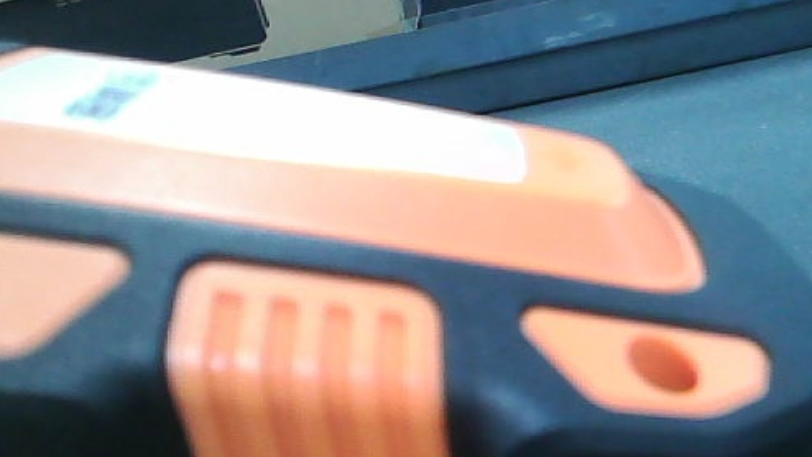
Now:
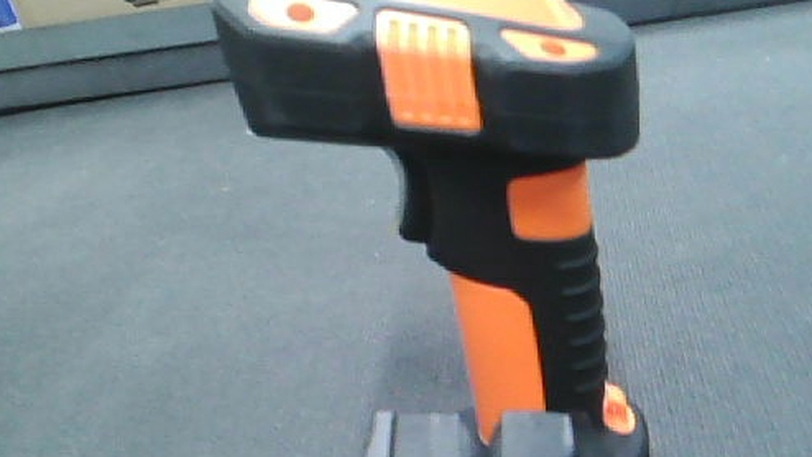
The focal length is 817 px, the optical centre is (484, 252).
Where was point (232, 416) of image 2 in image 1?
out of view
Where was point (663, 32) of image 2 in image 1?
[633, 98]
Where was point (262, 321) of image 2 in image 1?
out of view
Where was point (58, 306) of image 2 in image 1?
out of view
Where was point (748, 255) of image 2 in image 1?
hidden
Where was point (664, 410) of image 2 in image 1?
out of view
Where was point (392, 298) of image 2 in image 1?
out of view
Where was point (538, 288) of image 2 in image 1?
out of view
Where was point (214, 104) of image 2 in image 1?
hidden
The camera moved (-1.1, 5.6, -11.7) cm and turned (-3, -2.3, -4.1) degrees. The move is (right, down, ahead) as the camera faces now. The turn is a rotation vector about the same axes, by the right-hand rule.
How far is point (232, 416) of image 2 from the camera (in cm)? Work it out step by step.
Same point in image 1: out of view, so can't triangulate
Depth by eye: about 34.6 cm
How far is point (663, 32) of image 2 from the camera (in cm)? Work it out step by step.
Same point in image 1: (633, 98)
Lens distortion: small
With the camera's turn undone = (633, 98) rotated by (3, 2.3, 4.1) degrees = (681, 64)
Parallax in y = 64 - 32 = 32 px
Pixels from centre = 64 - 252 = -188 px
Depth = (focal length * move down - pixels from centre * move ahead) / parallax = (817 * 5.6 - (-188) * (-11.7)) / 32 = (4575.2 - 2199.6) / 32 = 2375.6 / 32 = 74.2 cm
